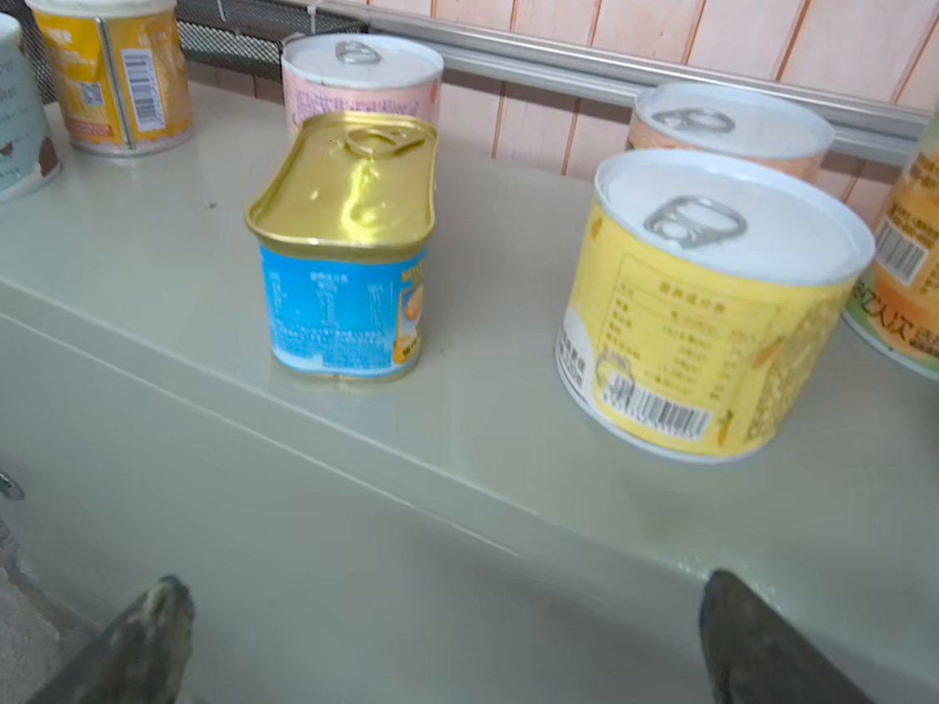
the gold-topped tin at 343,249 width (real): 4.5 cm
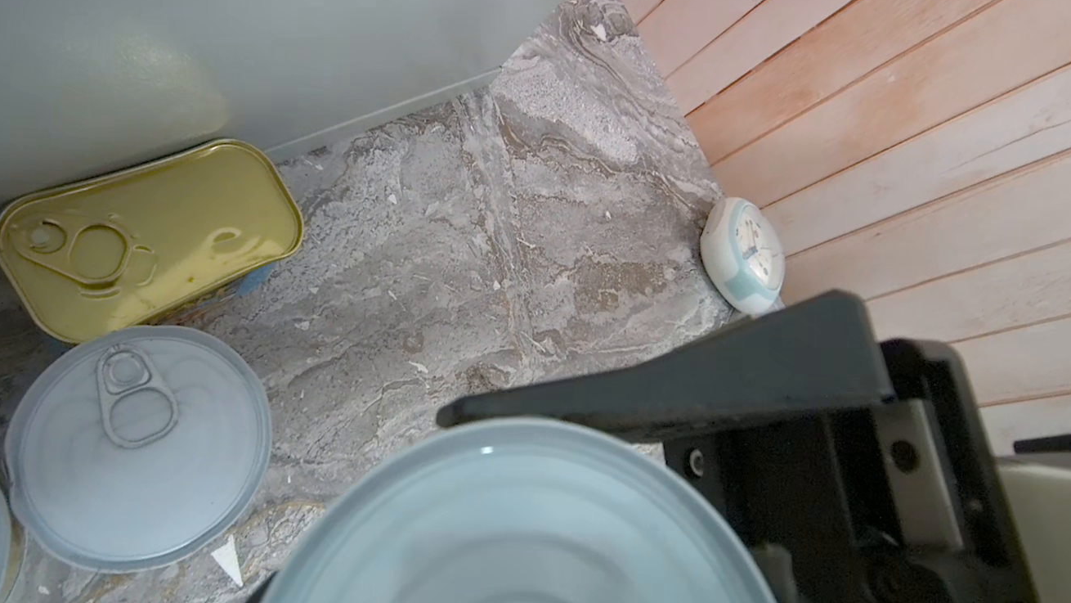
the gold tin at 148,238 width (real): 5.5 cm
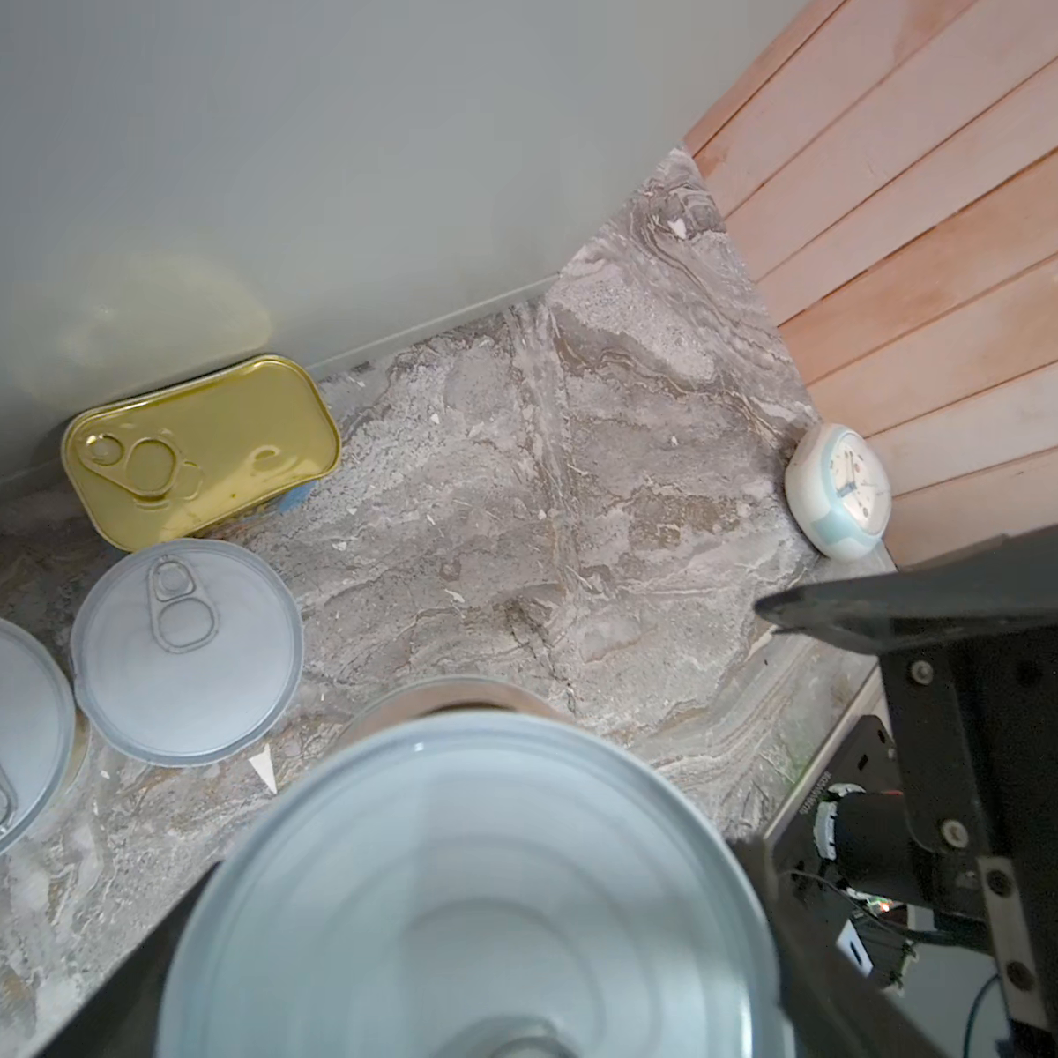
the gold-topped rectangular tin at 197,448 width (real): 5.5 cm
